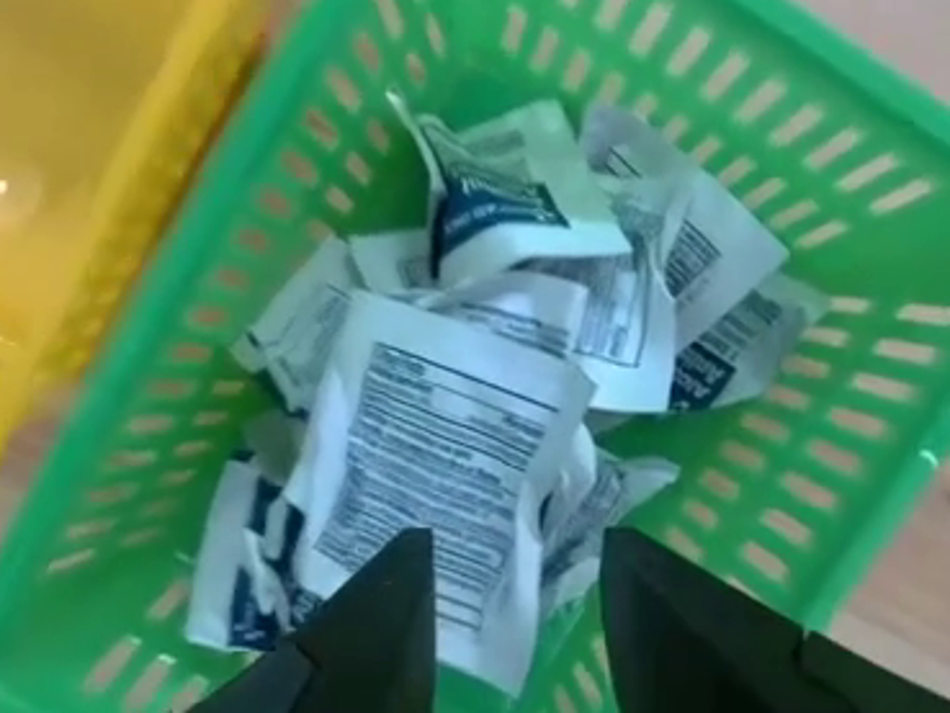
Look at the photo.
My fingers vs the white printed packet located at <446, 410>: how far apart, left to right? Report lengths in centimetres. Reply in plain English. Approximately 1.2 centimetres to the left.
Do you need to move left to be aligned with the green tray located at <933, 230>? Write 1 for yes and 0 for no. 0
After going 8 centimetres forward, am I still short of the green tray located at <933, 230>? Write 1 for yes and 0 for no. 0
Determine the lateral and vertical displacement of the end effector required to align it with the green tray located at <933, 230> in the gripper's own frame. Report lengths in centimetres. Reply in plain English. It's 6.7 centimetres to the right and 3.9 centimetres up in the gripper's frame.
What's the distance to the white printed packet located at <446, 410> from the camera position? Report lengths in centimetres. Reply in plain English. Around 13.5 centimetres.
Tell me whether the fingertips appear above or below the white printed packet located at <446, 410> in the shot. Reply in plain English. In the shot, the fingertips are below the white printed packet located at <446, 410>.
